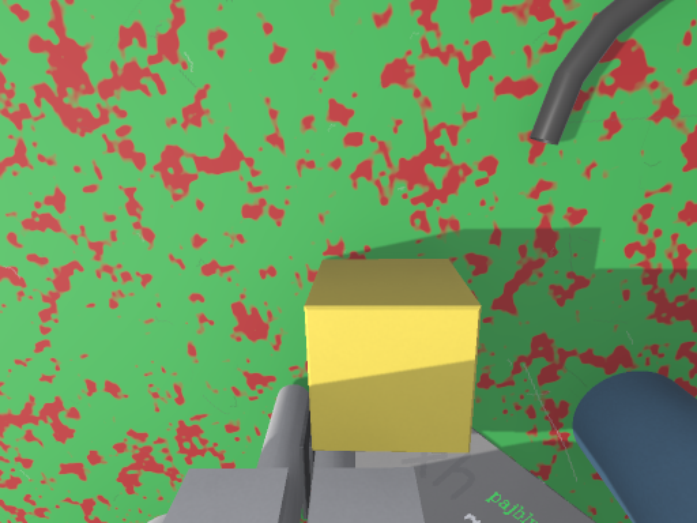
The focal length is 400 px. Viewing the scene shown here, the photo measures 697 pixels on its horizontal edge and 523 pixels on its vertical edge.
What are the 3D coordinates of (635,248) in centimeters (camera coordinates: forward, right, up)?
(9.5, 6.8, 0.3)

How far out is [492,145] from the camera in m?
0.090

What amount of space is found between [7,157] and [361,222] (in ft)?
0.281

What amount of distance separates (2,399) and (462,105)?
0.147m

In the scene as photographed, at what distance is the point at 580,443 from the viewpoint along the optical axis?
106 mm

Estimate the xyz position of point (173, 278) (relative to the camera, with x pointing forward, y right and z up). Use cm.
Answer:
(10.2, -4.5, -0.4)

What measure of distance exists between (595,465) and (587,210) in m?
0.063

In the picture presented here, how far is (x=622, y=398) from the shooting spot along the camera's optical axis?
0.319ft

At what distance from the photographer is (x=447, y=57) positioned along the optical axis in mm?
85

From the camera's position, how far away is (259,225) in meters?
0.097

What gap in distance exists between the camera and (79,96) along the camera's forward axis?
91 millimetres

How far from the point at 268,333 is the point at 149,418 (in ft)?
0.150

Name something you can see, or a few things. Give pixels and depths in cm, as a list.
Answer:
- block (391,356): 7.2 cm

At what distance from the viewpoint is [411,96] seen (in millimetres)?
88

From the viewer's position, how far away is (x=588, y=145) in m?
0.089
